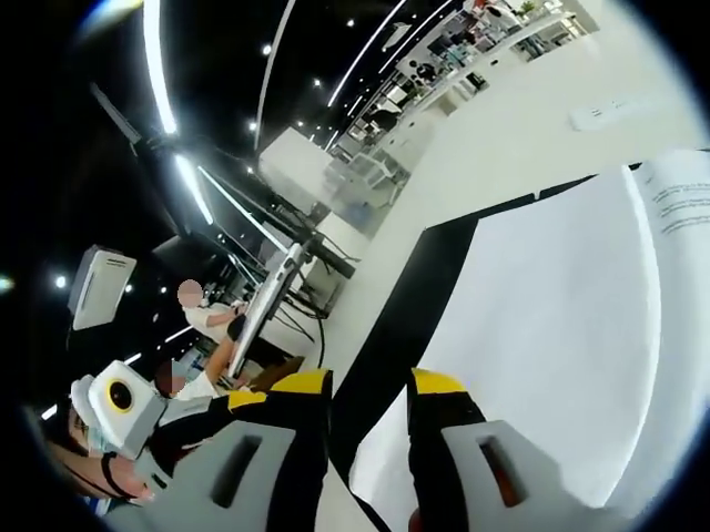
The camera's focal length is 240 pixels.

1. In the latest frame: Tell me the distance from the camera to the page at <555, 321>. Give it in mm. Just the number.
104
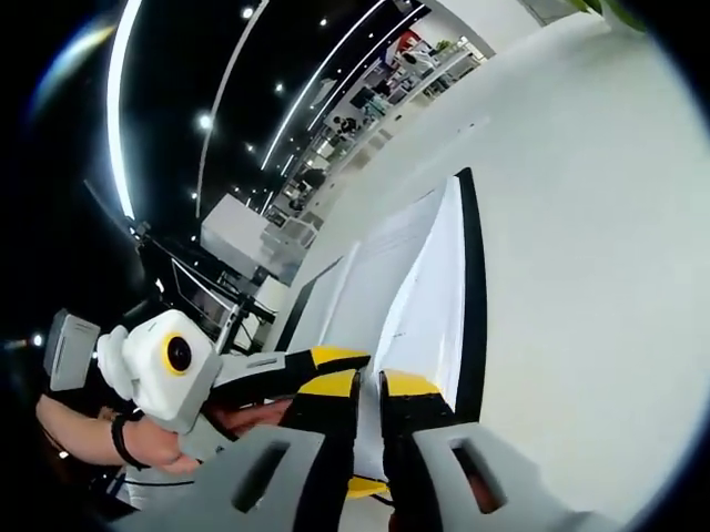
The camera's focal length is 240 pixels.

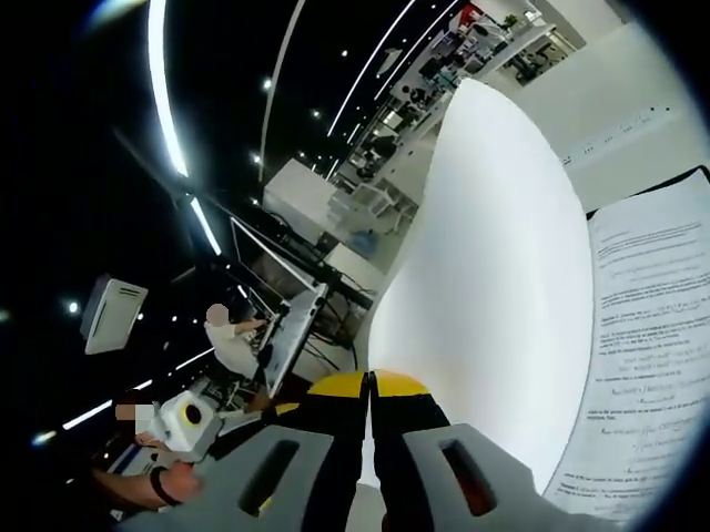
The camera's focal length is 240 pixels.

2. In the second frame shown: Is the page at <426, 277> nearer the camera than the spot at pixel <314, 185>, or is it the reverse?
page at <426, 277>
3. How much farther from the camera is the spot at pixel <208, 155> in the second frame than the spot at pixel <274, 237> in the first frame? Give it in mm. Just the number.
2598
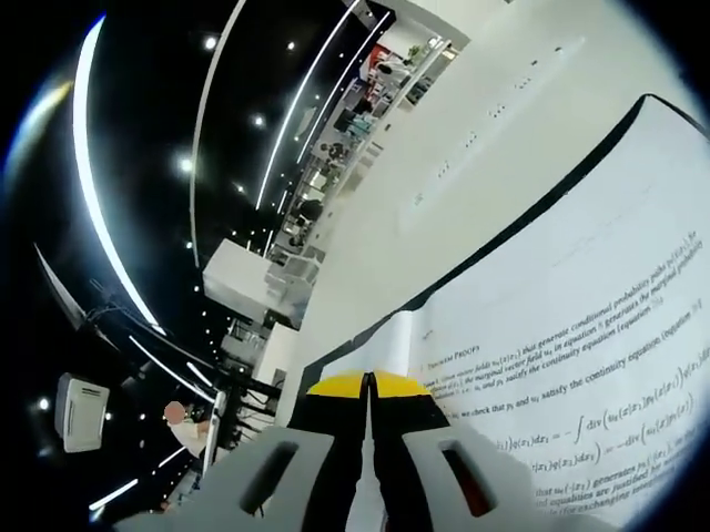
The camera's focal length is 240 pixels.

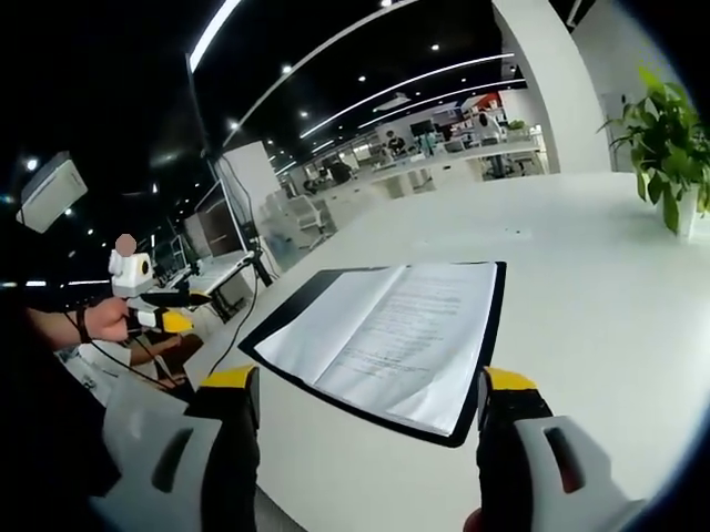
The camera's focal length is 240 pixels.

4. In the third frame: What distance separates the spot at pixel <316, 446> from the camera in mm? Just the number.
52
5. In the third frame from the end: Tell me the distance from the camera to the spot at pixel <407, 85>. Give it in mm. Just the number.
3862
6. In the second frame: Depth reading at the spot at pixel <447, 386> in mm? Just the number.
115
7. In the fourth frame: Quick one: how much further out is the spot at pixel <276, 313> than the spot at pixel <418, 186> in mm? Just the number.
3741
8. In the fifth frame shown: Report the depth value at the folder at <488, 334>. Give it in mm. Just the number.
254
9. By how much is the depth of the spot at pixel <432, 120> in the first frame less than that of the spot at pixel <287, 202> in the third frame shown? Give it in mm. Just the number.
2149
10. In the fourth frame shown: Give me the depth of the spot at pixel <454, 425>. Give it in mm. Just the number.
69
